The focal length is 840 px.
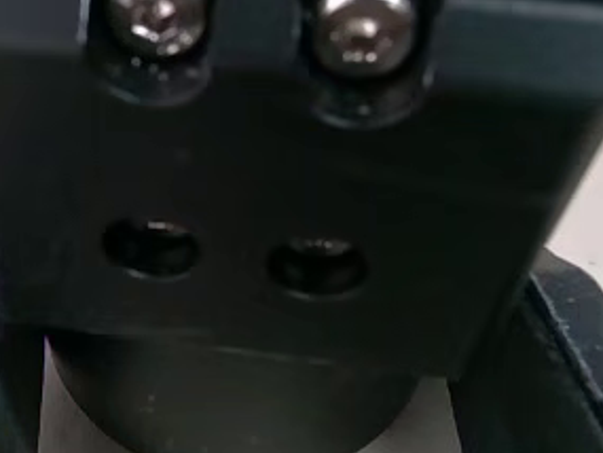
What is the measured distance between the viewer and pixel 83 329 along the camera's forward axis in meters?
0.059

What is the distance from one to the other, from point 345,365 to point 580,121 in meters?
0.023

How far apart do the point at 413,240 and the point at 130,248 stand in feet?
0.060

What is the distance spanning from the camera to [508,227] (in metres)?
0.054

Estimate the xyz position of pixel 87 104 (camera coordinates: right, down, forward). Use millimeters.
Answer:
(-13, -7, 48)

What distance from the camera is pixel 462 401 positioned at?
90mm

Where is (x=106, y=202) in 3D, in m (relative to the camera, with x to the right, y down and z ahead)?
(-0.012, -0.002, 0.052)

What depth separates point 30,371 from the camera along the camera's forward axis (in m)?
0.076

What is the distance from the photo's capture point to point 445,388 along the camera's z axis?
0.103 meters

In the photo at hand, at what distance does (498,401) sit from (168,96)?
4.6cm

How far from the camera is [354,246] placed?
0.054 metres

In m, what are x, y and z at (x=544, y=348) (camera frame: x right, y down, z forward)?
(0.019, 0.010, 0.071)

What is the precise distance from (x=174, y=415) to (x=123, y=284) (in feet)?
0.081

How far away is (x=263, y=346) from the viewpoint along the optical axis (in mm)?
60

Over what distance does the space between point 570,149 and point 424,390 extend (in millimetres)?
56

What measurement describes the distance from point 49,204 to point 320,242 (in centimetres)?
1.8

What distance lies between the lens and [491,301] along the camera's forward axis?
0.188 feet

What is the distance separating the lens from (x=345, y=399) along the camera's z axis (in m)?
0.076
